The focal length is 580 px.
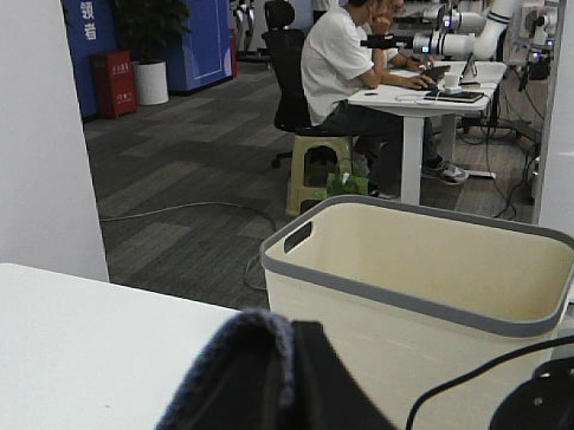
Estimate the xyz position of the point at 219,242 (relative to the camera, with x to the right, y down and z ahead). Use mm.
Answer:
(-347, 143, 2991)

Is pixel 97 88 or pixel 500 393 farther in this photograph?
pixel 97 88

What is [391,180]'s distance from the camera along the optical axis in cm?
306.7

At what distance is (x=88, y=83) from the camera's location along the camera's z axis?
5.437 meters

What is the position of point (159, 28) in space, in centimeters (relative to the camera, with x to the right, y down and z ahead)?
(-125.3, -182.8, 572.1)

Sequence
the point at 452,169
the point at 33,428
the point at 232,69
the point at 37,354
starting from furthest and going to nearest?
the point at 232,69, the point at 452,169, the point at 37,354, the point at 33,428

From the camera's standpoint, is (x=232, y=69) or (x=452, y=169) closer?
(x=452, y=169)

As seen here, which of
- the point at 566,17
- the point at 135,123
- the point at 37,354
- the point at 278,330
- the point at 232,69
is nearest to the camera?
the point at 278,330

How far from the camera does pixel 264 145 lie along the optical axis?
4.540 metres

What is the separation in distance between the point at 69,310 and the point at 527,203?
2.835 metres

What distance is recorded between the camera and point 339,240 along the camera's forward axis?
36.29 inches

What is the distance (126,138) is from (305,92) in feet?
7.591

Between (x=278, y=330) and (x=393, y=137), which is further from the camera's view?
(x=393, y=137)

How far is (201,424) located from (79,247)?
1535mm

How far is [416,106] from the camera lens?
2633mm

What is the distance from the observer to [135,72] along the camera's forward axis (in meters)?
5.795

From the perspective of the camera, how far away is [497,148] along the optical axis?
423.1cm

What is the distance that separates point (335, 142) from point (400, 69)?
67.1 cm

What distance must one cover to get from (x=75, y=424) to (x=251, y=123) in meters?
4.518

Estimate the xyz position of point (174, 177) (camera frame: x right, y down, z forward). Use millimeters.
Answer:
(-763, -253, 3949)

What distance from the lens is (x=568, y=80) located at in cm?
171.9

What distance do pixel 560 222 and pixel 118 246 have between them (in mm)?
2084

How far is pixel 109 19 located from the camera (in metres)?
5.603
